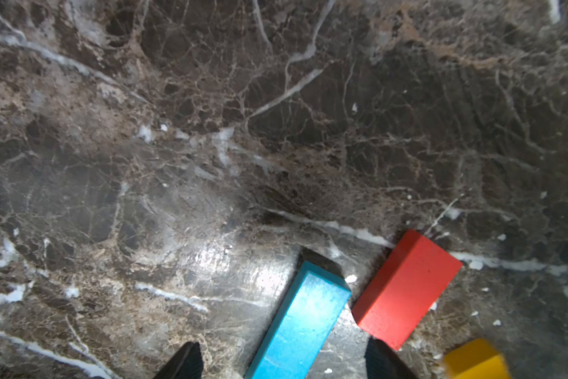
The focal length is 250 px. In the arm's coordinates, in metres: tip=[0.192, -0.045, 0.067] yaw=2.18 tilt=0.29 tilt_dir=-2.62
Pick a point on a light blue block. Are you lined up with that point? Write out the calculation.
Light blue block: pixel (318, 295)
Spot straight below the gripper: (277, 281)
Gap right in the picture ≈ 0.022 m
Gap up in the picture ≈ -0.001 m
Picture right, in the arm's axes = (cos(yaw), sin(yaw)) = (cos(2.18), sin(2.18)) = (-0.572, 0.820)
Picture up, in the arm's axes = (-sin(yaw), cos(yaw)) = (-0.820, -0.572)
Move = gap right * picture right + gap up * picture up = 0.022 * (-0.572, 0.820) + (-0.001) * (-0.820, -0.572) = (-0.012, 0.019) m
New position = tip + move = (0.192, -0.045) + (-0.012, 0.019) = (0.180, -0.026) m
Distance to move = sqrt((-0.012)^2 + 0.019^2) = 0.022 m
Lined up (within 0.02 m)? 0.022 >= 0.02, so no
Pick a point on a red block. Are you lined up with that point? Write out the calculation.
Red block: pixel (418, 272)
Spot straight below the gripper: (277, 281)
Gap right in the picture ≈ 0.077 m
Gap up in the picture ≈ 0.012 m
Picture right, in the arm's axes = (cos(yaw), sin(yaw)) = (cos(2.18), sin(2.18)) = (-0.572, 0.820)
Picture up, in the arm's axes = (-sin(yaw), cos(yaw)) = (-0.820, -0.572)
Move = gap right * picture right + gap up * picture up = 0.077 * (-0.572, 0.820) + 0.012 * (-0.820, -0.572) = (-0.054, 0.056) m
New position = tip + move = (0.192, -0.045) + (-0.054, 0.056) = (0.138, 0.011) m
Distance to move = sqrt((-0.054)^2 + 0.056^2) = 0.078 m
Lined up (within 0.02 m)? 0.078 >= 0.02, so no
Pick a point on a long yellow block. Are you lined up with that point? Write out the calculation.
Long yellow block: pixel (476, 366)
Spot straight below the gripper: (277, 281)
Gap right in the picture ≈ 0.120 m
Gap up in the picture ≈ -0.047 m
Picture right, in the arm's axes = (cos(yaw), sin(yaw)) = (cos(2.18), sin(2.18)) = (-0.572, 0.820)
Picture up, in the arm's axes = (-sin(yaw), cos(yaw)) = (-0.820, -0.572)
Move = gap right * picture right + gap up * picture up = 0.120 * (-0.572, 0.820) + (-0.047) * (-0.820, -0.572) = (-0.030, 0.125) m
New position = tip + move = (0.192, -0.045) + (-0.030, 0.125) = (0.162, 0.080) m
Distance to move = sqrt((-0.030)^2 + 0.125^2) = 0.129 m
Lined up (within 0.02 m)? 0.129 >= 0.02, so no
